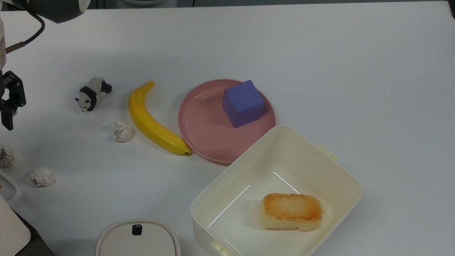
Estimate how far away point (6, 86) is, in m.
0.723
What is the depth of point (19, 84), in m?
0.728
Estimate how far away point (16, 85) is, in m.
0.727
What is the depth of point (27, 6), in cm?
61.1
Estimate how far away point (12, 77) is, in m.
0.726
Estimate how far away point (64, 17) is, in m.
0.614
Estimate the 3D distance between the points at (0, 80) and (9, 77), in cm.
6.8
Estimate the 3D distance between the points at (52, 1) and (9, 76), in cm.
18.5
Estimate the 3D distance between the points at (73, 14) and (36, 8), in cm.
4.6
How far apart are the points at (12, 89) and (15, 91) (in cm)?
0.4
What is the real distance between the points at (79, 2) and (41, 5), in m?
0.047
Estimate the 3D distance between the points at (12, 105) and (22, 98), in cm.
2.0
